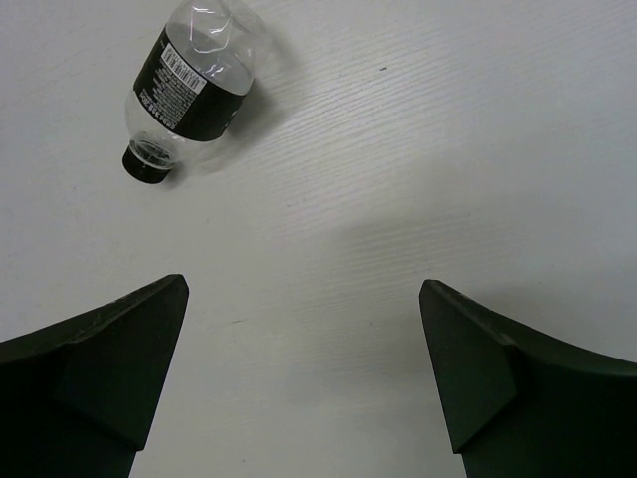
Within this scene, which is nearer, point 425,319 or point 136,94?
point 425,319

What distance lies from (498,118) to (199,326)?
264mm

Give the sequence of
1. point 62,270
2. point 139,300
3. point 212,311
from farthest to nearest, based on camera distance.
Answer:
point 62,270
point 212,311
point 139,300

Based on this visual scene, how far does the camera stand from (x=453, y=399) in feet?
0.371

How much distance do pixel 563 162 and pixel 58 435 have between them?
26.8 cm

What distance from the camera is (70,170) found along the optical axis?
1.079 feet

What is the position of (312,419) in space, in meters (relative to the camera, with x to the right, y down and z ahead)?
(-0.005, 0.135, 0.300)

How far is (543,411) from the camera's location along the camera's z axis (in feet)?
0.222

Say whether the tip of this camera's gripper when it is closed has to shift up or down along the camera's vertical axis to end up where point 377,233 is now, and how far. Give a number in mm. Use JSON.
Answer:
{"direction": "up", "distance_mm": 24}

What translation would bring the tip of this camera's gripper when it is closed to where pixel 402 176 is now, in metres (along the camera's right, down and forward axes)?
(0.062, -0.062, 0.109)

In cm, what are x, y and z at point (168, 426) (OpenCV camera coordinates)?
(-13.1, 15.9, 33.8)

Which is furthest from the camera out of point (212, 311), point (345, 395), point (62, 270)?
point (62, 270)

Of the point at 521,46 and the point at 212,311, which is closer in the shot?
the point at 521,46

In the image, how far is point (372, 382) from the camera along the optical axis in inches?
11.13

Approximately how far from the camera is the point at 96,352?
90mm

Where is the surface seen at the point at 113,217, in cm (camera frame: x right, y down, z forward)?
(-17.1, -2.3, 32.4)

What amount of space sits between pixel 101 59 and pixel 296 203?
198 millimetres

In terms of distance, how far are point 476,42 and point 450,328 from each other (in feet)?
0.659

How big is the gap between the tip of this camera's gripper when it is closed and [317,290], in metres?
0.137

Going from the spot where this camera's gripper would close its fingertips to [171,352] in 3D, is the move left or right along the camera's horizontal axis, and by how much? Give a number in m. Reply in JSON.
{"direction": "left", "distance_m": 0.046}

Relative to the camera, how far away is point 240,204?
0.959ft

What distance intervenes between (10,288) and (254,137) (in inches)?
11.23

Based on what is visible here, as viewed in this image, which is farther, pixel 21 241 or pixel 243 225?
pixel 21 241

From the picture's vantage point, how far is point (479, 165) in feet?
0.805

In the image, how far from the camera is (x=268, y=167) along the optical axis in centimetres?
28.3

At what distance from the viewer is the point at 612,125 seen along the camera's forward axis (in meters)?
0.224

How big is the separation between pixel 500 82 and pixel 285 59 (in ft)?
0.463
